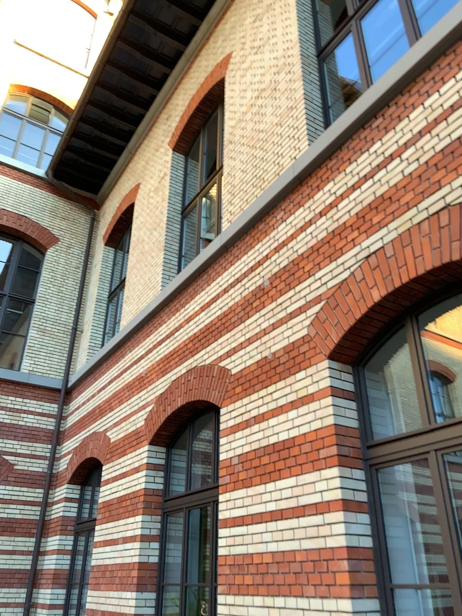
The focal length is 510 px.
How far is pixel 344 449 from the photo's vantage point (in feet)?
11.8

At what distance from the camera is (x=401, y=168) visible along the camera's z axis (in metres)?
3.75

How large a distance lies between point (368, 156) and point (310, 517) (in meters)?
2.78

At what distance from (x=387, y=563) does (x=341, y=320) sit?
1.68 metres

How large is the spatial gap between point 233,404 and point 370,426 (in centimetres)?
144

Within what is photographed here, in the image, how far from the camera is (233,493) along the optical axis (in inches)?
175

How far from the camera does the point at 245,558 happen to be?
4066 millimetres

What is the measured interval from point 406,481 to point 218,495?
176cm

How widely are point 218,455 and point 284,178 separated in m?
2.70

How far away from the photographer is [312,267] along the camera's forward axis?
4.37 m

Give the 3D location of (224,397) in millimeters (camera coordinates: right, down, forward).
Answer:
(-61, 928, 4957)

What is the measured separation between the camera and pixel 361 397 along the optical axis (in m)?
3.74

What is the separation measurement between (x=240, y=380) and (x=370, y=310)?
1683 mm

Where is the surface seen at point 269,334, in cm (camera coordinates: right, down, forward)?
(36, 30, 466)

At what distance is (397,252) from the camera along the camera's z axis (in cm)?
358

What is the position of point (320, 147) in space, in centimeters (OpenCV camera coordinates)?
(81, -139, 456)

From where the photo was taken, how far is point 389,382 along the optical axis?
4082 mm

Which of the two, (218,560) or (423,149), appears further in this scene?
(218,560)

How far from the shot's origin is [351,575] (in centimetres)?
320
